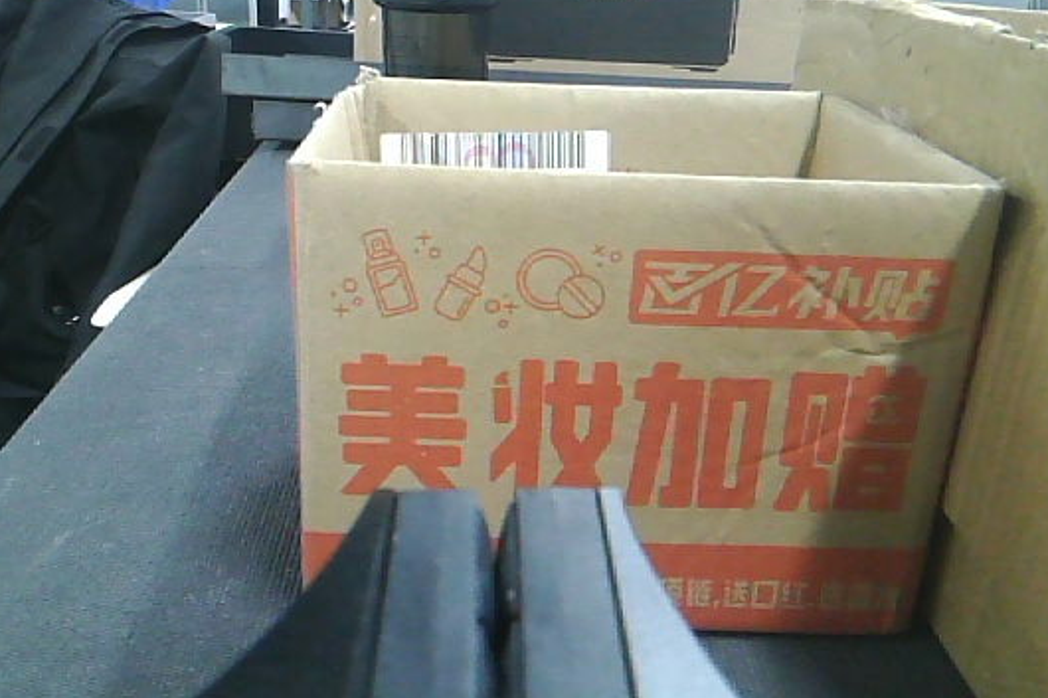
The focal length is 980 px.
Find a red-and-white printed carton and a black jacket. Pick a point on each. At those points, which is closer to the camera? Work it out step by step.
Red-and-white printed carton: pixel (722, 327), depth ≈ 28.0 cm
Black jacket: pixel (46, 115), depth ≈ 99.9 cm
Depths: 28.0 < 99.9
Answer: red-and-white printed carton
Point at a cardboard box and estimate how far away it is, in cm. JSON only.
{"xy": [1035, 580], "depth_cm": 26.2}
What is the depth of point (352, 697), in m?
0.069
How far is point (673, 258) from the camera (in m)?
0.272
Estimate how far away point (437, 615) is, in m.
0.079
